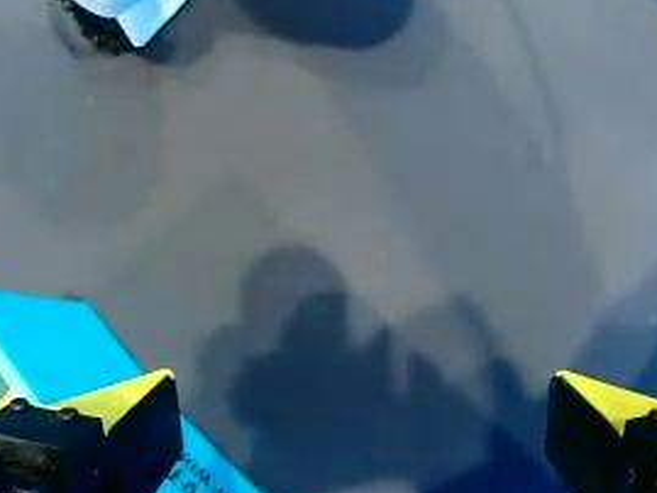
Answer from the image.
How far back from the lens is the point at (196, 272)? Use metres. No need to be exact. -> The point at (196, 272) lies at roughly 0.34 m from the camera.
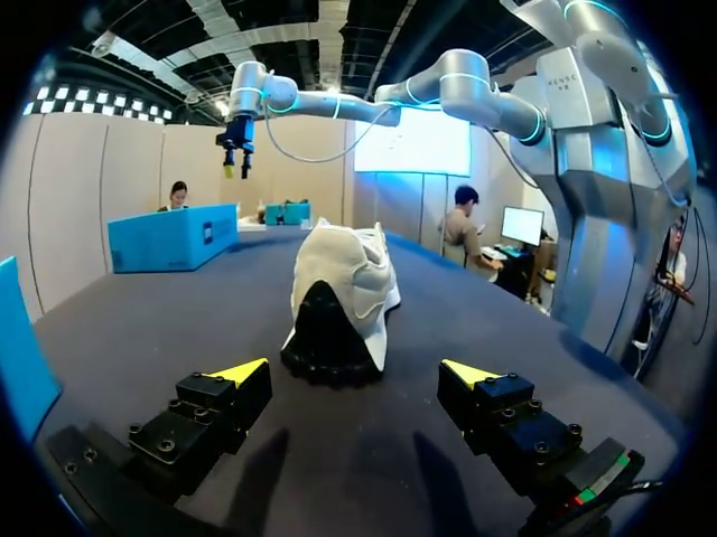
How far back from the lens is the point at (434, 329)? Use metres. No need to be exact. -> The point at (434, 329) lies at roughly 0.27 m from the camera.
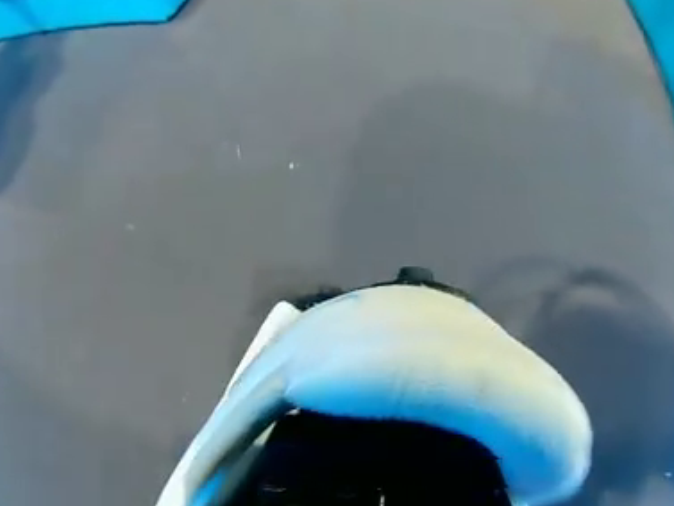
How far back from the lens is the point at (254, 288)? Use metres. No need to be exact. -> The point at (254, 288) lies at roughly 0.16 m from the camera.
